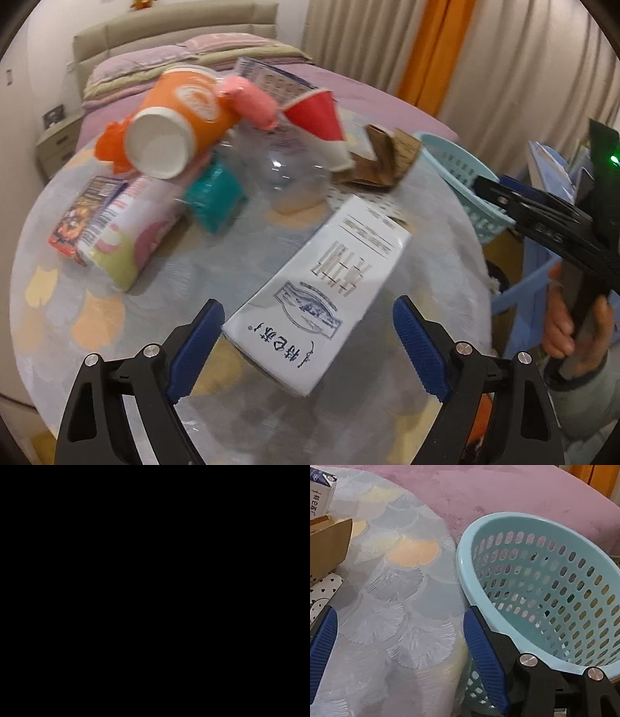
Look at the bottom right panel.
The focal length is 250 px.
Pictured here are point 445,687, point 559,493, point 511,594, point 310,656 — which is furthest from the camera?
point 559,493

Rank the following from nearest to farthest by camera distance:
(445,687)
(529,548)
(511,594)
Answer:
(445,687)
(529,548)
(511,594)

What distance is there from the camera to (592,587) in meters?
0.376

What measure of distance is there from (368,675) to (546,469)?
1327 millimetres

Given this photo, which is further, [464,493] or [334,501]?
[464,493]

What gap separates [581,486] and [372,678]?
127.2 centimetres

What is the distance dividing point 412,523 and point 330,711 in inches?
9.01

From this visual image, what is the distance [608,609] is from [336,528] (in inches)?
15.00

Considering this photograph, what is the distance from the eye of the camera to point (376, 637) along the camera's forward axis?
186 millimetres

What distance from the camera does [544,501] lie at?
0.858 m

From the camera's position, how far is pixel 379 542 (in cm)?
25.9

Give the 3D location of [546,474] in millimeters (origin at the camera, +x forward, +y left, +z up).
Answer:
(1098, -440, 547)

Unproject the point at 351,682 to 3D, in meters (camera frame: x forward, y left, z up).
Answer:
(0.158, 0.077, -0.069)

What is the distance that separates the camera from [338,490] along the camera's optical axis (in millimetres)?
317

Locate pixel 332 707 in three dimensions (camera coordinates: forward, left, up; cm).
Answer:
(14.2, 8.5, -8.6)

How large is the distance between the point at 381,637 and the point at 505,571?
0.280 metres

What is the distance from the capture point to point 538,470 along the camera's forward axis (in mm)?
1113

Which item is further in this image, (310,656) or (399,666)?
(399,666)

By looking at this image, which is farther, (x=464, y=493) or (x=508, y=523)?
(x=464, y=493)

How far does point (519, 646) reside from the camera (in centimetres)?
19.8

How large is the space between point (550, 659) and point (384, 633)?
0.139 meters

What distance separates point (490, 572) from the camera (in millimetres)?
401

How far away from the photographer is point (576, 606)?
15.96 inches
